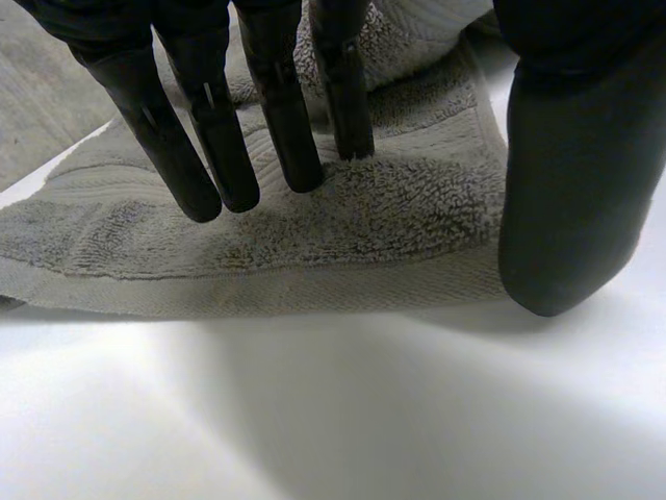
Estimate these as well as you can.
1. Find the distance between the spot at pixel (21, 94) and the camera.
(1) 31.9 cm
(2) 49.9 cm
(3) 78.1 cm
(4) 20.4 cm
(2)
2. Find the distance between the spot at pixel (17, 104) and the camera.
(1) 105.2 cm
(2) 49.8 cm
(2)
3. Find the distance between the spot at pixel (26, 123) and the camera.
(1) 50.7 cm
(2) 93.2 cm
(1)
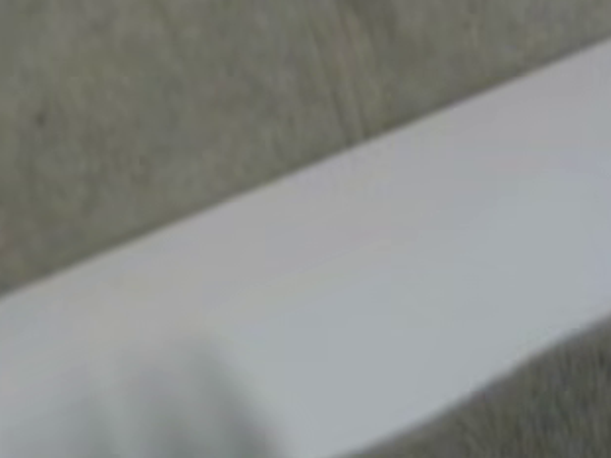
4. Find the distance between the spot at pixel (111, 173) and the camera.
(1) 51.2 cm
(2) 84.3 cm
(1)
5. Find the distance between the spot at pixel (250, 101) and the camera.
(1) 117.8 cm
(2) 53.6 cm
(2)
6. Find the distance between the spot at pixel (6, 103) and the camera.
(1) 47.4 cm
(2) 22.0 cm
(1)
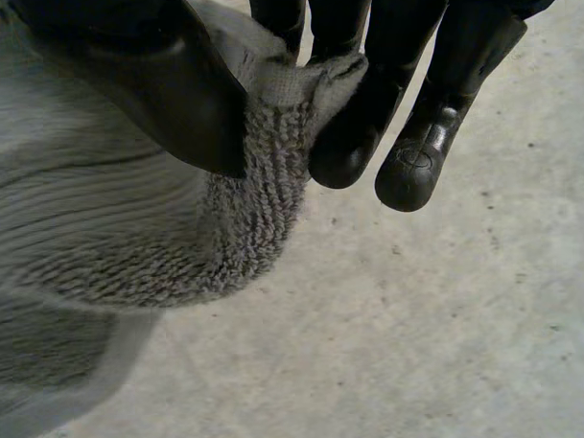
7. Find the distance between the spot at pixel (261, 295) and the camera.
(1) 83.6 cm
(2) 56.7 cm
(2)
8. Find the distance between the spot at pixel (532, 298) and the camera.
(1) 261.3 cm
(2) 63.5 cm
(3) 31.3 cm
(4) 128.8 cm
(2)
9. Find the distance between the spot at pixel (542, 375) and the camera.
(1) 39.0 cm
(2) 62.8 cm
(2)
